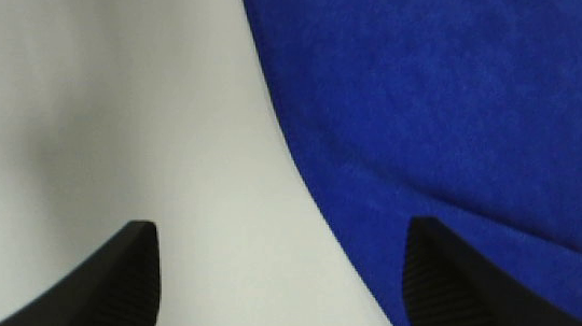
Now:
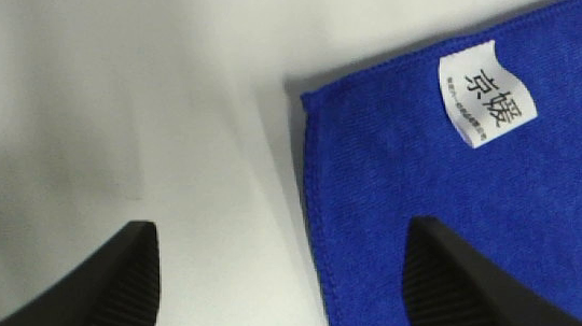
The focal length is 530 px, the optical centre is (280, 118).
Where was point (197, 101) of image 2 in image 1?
out of view
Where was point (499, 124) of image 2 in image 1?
out of view
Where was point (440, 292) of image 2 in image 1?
on the gripper
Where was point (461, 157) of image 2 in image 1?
out of view
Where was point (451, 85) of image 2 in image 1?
out of view
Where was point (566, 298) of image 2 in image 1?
out of view
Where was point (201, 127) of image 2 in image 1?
out of view
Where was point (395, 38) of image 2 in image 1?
out of view
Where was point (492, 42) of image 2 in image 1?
out of view
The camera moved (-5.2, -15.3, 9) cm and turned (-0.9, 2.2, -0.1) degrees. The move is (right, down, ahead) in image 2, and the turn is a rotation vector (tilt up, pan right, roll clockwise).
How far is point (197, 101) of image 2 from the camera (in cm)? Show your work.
In image 1: out of view, so can't triangulate
Depth ~ 15.1 cm
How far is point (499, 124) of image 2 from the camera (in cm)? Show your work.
In image 1: out of view, so can't triangulate
Depth ~ 17.2 cm
